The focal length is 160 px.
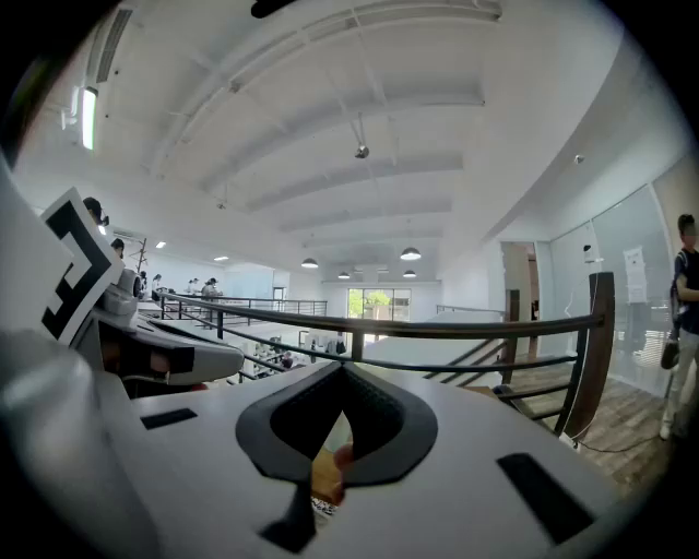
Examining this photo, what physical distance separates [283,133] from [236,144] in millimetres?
908

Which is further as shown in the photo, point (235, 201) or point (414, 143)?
point (235, 201)

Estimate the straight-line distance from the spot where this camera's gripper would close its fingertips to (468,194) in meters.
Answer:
3.654

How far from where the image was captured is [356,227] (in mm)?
4614

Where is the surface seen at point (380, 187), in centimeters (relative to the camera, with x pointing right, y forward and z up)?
(74.5, 324.1, 199.6)

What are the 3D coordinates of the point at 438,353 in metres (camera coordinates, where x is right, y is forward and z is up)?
(1.144, 1.791, -0.906)

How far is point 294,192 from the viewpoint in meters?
3.402

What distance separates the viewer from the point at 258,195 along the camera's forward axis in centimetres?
342.9

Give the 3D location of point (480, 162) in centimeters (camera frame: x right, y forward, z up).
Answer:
(204.0, 177.7, 179.7)

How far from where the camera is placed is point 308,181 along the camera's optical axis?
3152 millimetres

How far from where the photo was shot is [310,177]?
3.040 metres

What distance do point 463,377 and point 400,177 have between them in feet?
11.651

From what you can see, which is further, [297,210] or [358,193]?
[297,210]

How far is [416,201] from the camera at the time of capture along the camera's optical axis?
138.75 inches

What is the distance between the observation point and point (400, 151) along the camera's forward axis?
2.390 meters

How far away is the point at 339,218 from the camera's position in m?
4.277

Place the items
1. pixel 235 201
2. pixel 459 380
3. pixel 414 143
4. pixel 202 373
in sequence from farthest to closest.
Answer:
pixel 235 201 > pixel 414 143 > pixel 459 380 > pixel 202 373

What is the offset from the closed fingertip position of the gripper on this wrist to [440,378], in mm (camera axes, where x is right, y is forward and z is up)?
(1169, 1583, -1154)

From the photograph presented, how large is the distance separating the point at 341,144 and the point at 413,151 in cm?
126.3

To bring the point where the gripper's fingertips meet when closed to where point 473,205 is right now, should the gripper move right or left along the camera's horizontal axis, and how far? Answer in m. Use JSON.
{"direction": "right", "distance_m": 2.239}

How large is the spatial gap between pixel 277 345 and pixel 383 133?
124.55 inches

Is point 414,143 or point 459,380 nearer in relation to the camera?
point 459,380

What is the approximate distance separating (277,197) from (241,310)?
3284mm

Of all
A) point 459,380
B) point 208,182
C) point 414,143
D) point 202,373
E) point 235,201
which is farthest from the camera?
point 235,201

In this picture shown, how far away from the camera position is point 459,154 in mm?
2213

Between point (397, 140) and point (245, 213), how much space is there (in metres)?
3.940

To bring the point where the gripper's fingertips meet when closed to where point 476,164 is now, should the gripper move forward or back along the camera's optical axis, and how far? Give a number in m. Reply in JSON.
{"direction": "forward", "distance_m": 1.779}
